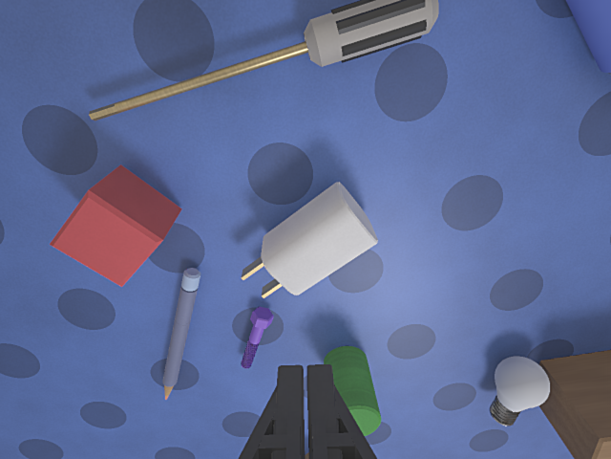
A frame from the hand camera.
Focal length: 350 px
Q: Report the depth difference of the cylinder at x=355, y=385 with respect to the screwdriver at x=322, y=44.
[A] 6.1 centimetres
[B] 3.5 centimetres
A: [A]
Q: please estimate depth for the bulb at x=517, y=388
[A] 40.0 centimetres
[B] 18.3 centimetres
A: [B]
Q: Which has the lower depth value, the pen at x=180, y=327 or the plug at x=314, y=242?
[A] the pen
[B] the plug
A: [B]
